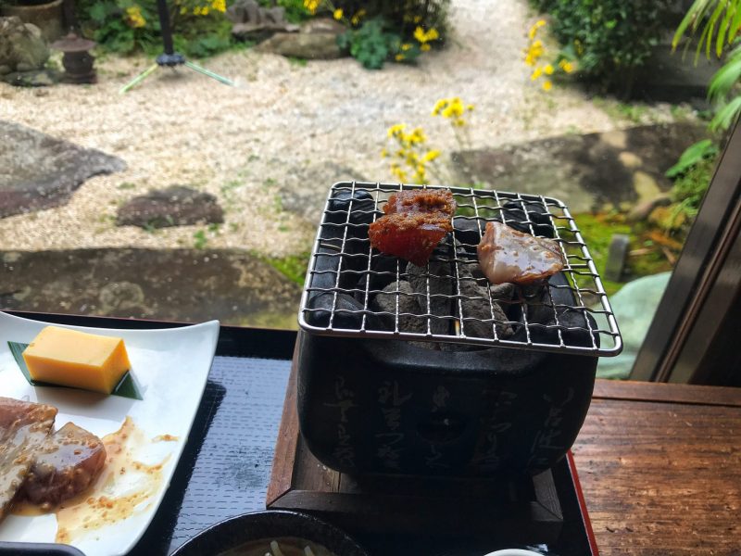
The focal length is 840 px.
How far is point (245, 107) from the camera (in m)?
0.66
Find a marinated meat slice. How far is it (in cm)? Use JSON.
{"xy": [64, 465], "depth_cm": 40.0}
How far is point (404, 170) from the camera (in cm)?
68.1
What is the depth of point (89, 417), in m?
0.45
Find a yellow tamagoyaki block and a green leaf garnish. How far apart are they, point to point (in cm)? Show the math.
Yellow tamagoyaki block: at (77, 359), depth ≈ 44.8 cm
Green leaf garnish: at (119, 390), depth ≈ 46.2 cm
Offset in the image plane ≈ 2.6 cm
Depth offset = 46.2 - 44.8 = 1.4 cm
Total distance = √(offset in the image plane² + depth offset²) = √(2.6² + 1.4²) = 3.0 cm
